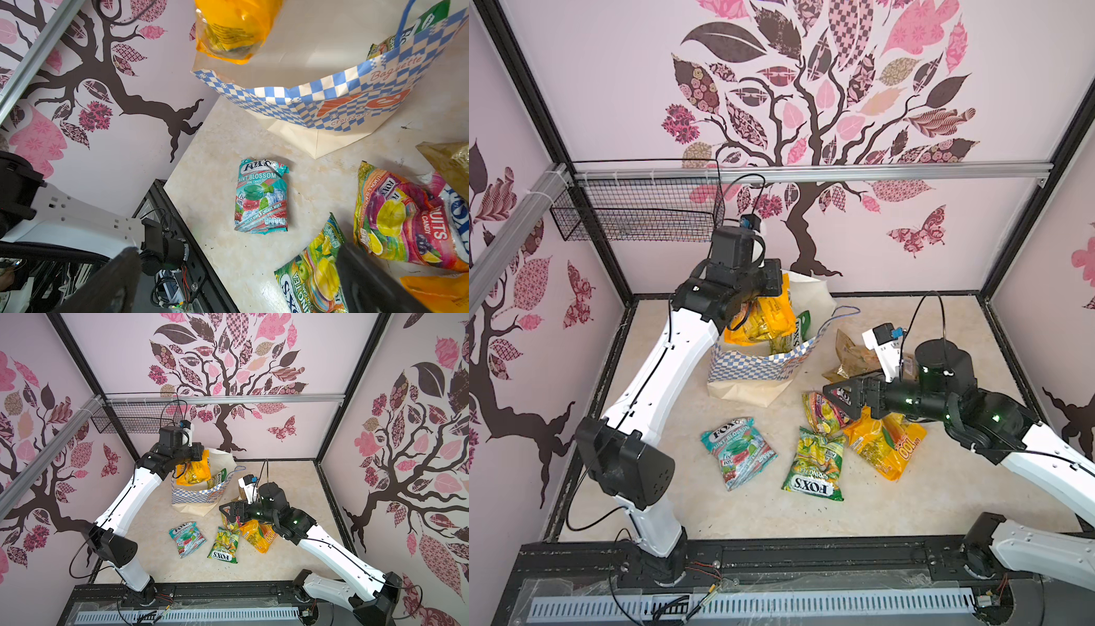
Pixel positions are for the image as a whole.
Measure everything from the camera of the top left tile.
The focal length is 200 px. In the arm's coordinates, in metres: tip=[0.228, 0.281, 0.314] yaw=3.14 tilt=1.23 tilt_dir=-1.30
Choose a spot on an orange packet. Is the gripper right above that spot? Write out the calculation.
Orange packet: pixel (466, 297)
Going straight down, the gripper lands at: (364, 291)
Gap right in the picture ≈ 0.095 m
Gap up in the picture ≈ -0.011 m
Picture right, in the arm's axes = (cos(yaw), sin(yaw)) = (cos(3.14), sin(3.14)) = (-1.000, 0.002)
Picture up, in the arm's axes = (-sin(yaw), cos(yaw)) = (-0.002, -1.000)
Move = gap right × picture right + gap up × picture up = 0.095 × (-1.000, 0.002) + (-0.011) × (-0.002, -1.000) = (-0.095, 0.011) m
New position = tip + move = (0.228, 0.281) + (-0.095, 0.011) = (0.133, 0.292) m
Distance to move = √((-0.095)² + 0.011²) = 0.096 m
Lined up (within 0.02 m)? 0.096 ≥ 0.02, so no
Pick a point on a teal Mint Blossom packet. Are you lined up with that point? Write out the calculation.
Teal Mint Blossom packet: pixel (262, 197)
Going straight down, the gripper lands at: (364, 291)
Gap right in the picture ≈ -0.124 m
Gap up in the picture ≈ 0.146 m
Picture right, in the arm's axes = (cos(yaw), sin(yaw)) = (cos(3.14), sin(3.14)) = (-1.000, 0.002)
Picture up, in the arm's axes = (-sin(yaw), cos(yaw)) = (-0.002, -1.000)
Move = gap right × picture right + gap up × picture up = -0.124 × (-1.000, 0.002) + 0.146 × (-0.002, -1.000) = (0.124, -0.146) m
New position = tip + move = (0.228, 0.281) + (0.124, -0.146) = (0.352, 0.135) m
Distance to move = √(0.124² + (-0.146)²) = 0.192 m
Lined up (within 0.02 m)? 0.192 ≥ 0.02, so no
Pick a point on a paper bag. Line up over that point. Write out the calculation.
Paper bag: pixel (333, 97)
Going straight down, the gripper lands at: (364, 291)
Gap right in the picture ≈ 0.060 m (as if seen from straight overhead; perspective puts the point's pixel left of the landing spot)
Gap up in the picture ≈ 0.127 m
Picture right, in the arm's axes = (cos(yaw), sin(yaw)) = (cos(3.14), sin(3.14)) = (-1.000, 0.002)
Picture up, in the arm's axes = (-sin(yaw), cos(yaw)) = (-0.002, -1.000)
Move = gap right × picture right + gap up × picture up = 0.060 × (-1.000, 0.002) + 0.127 × (-0.002, -1.000) = (-0.060, -0.127) m
New position = tip + move = (0.228, 0.281) + (-0.060, -0.127) = (0.168, 0.154) m
Distance to move = √((-0.060)² + (-0.127)²) = 0.140 m
Lined up before the move (within 0.02 m)? 0.140 ≥ 0.02, so no
